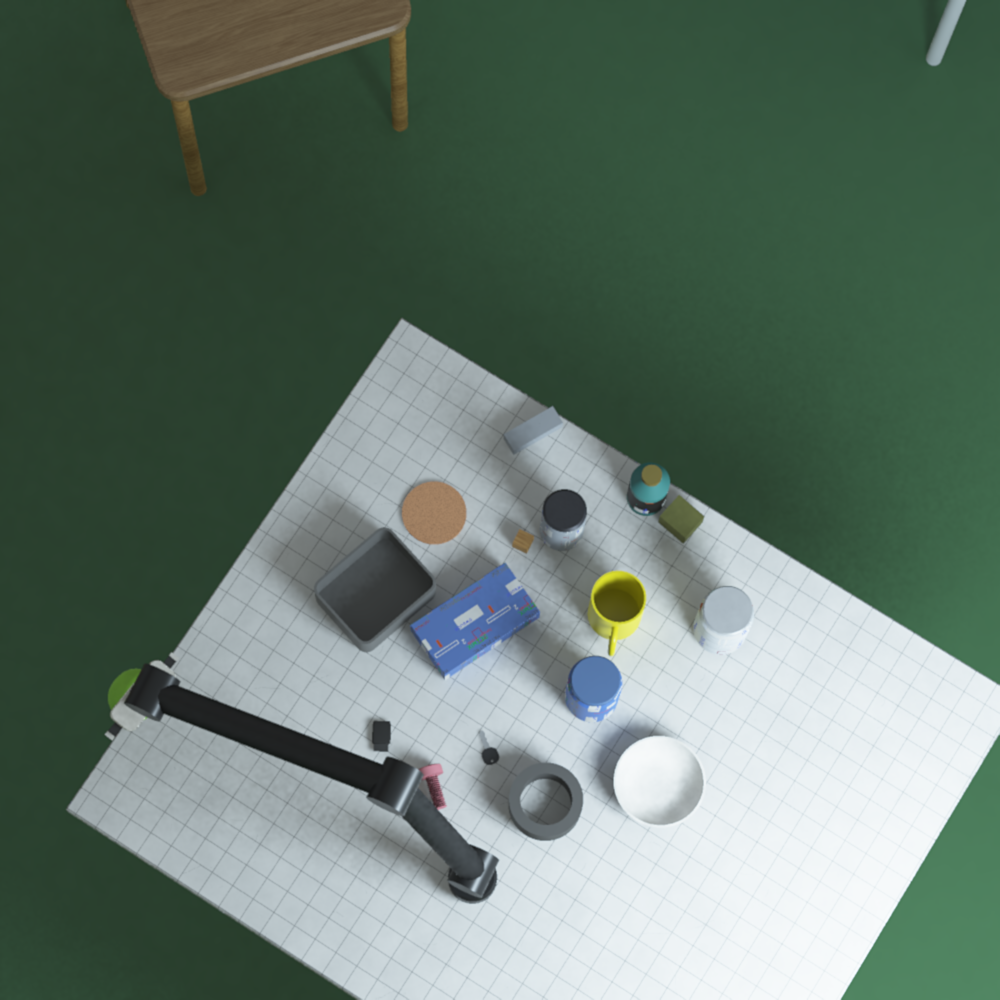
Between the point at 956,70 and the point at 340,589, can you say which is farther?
the point at 956,70

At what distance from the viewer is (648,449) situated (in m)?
5.102

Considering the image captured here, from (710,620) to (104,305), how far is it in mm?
1446

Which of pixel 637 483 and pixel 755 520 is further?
pixel 755 520

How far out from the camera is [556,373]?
16.846ft

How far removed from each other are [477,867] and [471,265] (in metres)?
1.415

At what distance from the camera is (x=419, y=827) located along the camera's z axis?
12.757 feet

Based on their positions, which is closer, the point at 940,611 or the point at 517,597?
the point at 517,597

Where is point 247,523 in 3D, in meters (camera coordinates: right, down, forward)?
(-0.437, 0.041, 5.052)

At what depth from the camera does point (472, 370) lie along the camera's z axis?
447.5cm

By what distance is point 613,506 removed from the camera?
4424 millimetres

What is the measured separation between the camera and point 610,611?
4377 millimetres

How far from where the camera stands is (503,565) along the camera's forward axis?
4355 millimetres

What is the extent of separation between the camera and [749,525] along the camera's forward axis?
507.0cm

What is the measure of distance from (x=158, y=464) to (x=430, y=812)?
1.388 m

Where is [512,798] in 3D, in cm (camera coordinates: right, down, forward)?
(1.8, 43.5, 425.6)

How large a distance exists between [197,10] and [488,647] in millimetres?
1226

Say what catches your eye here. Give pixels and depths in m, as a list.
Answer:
- bowl (659, 781): 4.311 m
- can (563, 519): 4.290 m
